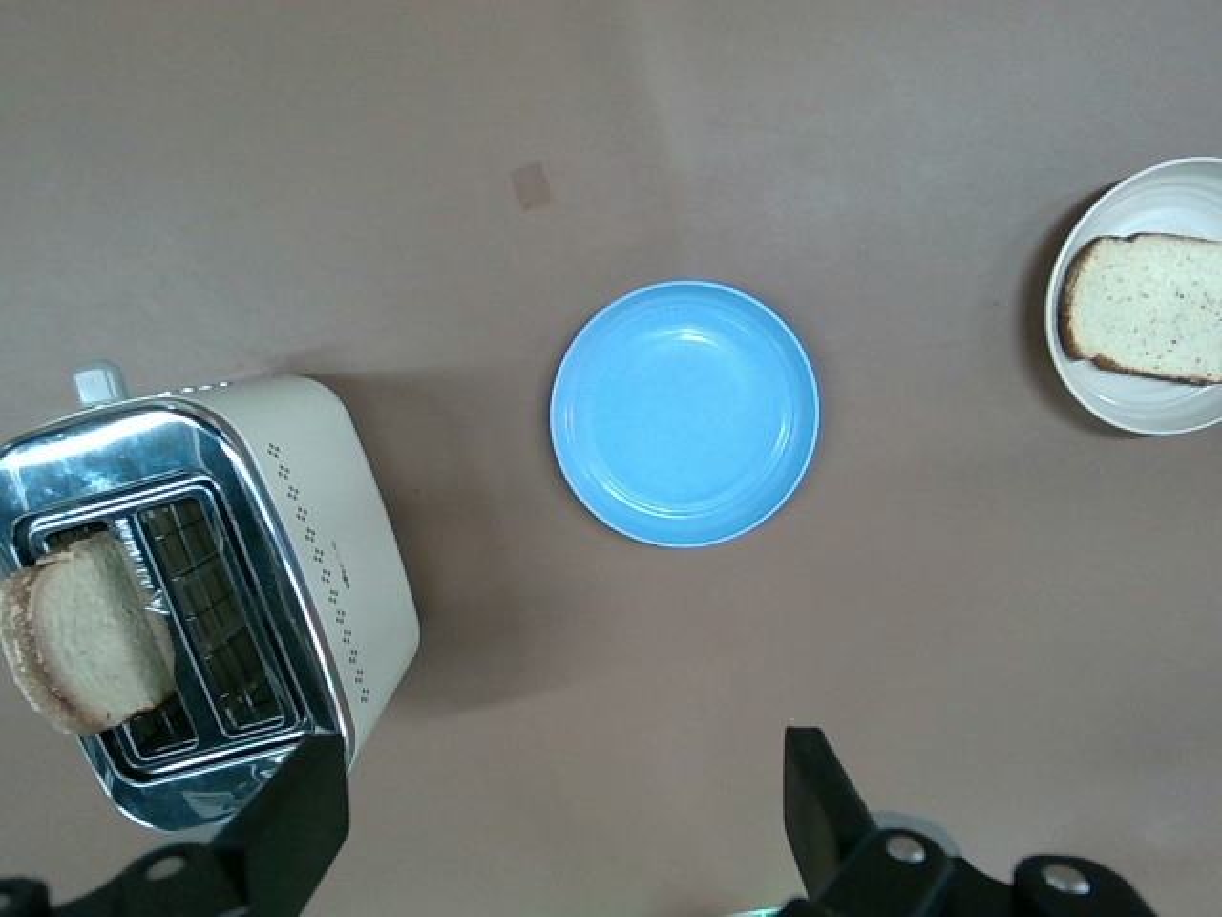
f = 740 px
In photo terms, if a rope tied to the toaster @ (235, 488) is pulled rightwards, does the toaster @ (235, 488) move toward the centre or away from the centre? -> toward the centre
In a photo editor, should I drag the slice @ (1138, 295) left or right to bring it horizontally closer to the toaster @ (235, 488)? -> left
